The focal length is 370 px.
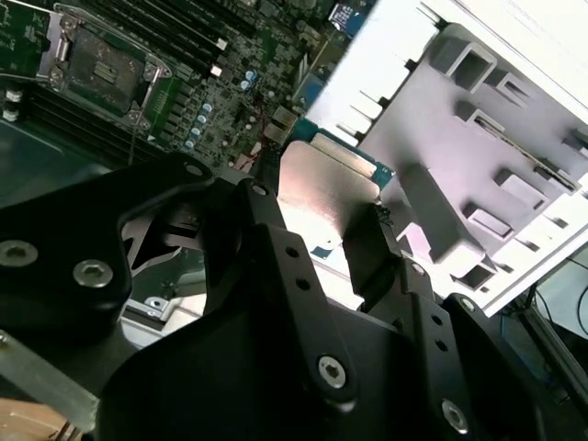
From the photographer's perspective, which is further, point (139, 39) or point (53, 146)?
point (53, 146)

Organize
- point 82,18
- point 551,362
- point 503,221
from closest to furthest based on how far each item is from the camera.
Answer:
point 82,18 < point 503,221 < point 551,362

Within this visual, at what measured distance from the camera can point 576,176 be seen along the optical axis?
1.236ft

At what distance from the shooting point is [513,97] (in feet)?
1.034

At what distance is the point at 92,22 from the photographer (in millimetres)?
299

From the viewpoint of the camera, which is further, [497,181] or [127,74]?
[497,181]

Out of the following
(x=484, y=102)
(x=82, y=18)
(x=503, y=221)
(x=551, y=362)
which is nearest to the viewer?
(x=82, y=18)

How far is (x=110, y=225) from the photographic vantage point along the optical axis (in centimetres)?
7.4

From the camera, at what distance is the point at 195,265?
278 millimetres

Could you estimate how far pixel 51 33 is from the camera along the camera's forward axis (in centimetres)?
29.6

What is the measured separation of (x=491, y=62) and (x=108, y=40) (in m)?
0.316

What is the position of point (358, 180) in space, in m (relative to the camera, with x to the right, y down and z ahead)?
(0.026, -0.015, 0.144)

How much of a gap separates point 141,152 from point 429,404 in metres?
0.355

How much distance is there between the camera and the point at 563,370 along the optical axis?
1124 mm

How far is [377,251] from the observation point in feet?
0.435

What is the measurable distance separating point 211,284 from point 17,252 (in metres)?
0.049

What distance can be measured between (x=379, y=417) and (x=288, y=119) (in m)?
0.286

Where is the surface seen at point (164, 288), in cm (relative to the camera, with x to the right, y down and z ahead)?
(-9.4, 5.2, 26.9)

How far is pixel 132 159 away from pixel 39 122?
90 millimetres

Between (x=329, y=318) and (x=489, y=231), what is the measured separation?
390 mm

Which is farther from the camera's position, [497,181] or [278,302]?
[497,181]

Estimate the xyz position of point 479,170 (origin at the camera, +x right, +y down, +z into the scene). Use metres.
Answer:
(0.194, -0.050, 0.377)

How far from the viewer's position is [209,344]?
0.064m
